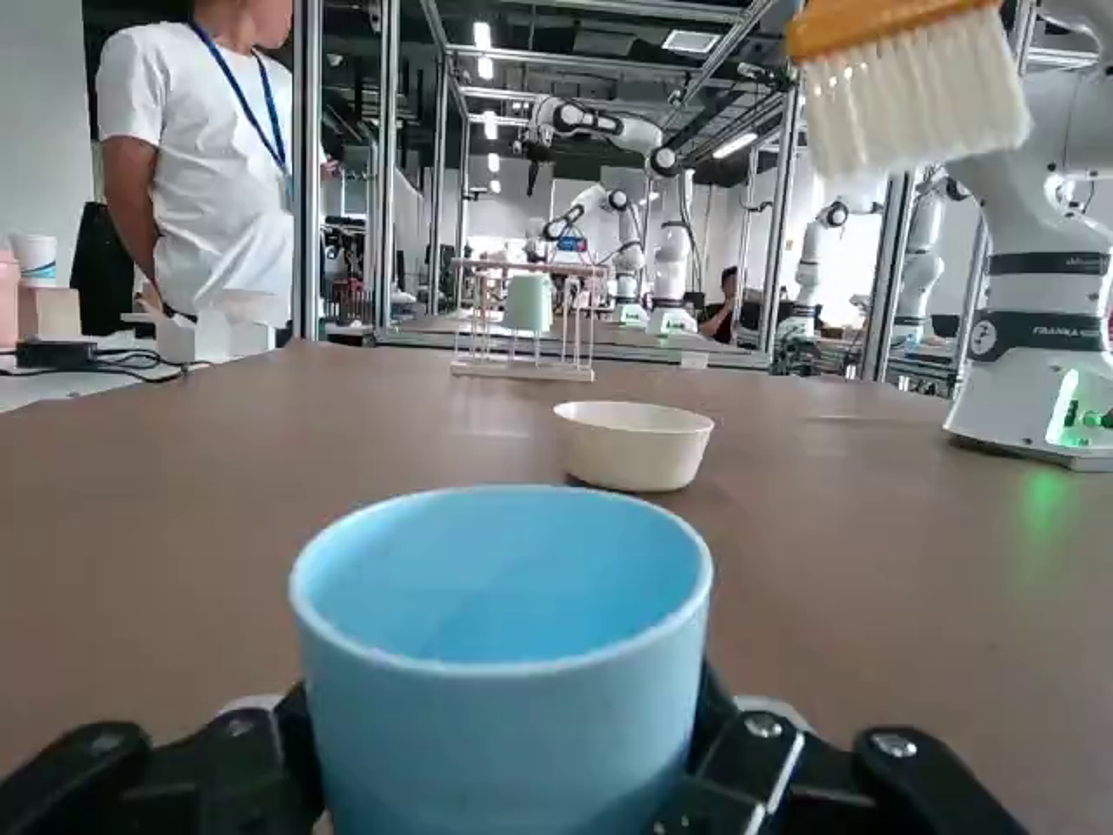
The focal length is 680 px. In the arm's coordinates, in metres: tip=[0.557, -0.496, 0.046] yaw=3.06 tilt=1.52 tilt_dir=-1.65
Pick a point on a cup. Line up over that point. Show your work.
Cup: at (505, 644)
Spot straight below the gripper: (523, 645)
Error right in the image ≈ -0.003 m
Error up in the image ≈ -0.006 m
Image right, in the arm's axes = (cos(yaw), sin(yaw)) = (cos(3.06), sin(3.06)) = (-0.997, 0.082)
Image up, in the arm's axes = (-sin(yaw), cos(yaw)) = (-0.082, -0.997)
Move = error right × image right + error up × image up = -0.003 × (-0.997, 0.082) + (-0.006) × (-0.082, -0.997) = (0.003, 0.006) m
Target = tip + move = (0.557, -0.496) + (0.003, 0.006) = (0.560, -0.490) m
Length of the move = √(0.003² + 0.006²) = 0.007 m
Lined up already (within 0.02 m)? 0.007 < 0.02, so yes
